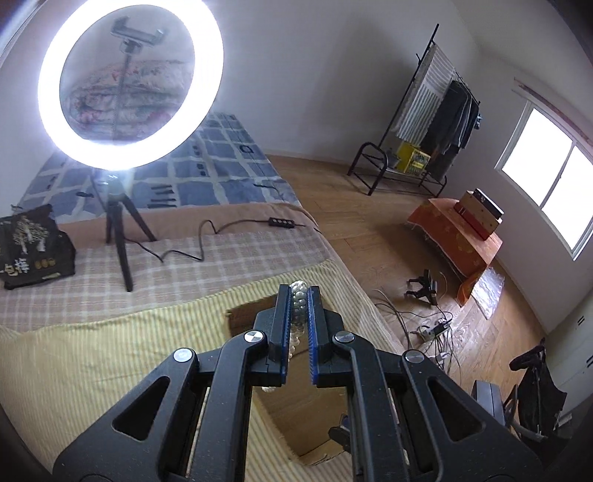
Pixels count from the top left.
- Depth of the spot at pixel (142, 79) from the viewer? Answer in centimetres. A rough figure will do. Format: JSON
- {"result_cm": 59}
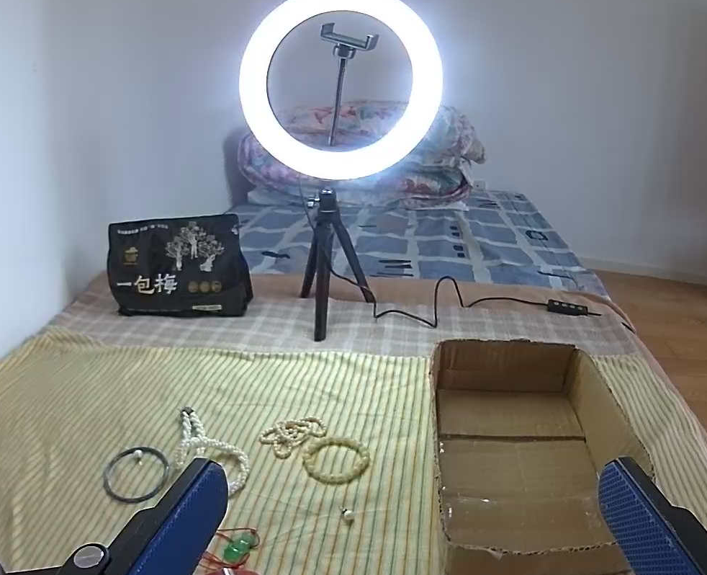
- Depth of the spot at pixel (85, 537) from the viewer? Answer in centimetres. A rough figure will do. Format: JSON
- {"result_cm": 29}
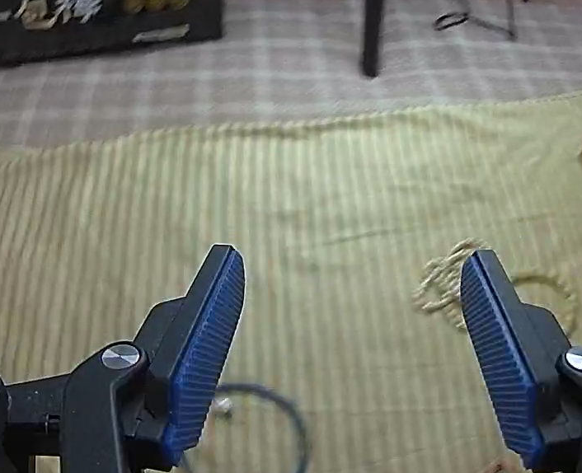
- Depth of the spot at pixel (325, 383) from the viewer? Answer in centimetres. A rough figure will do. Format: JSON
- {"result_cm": 28}
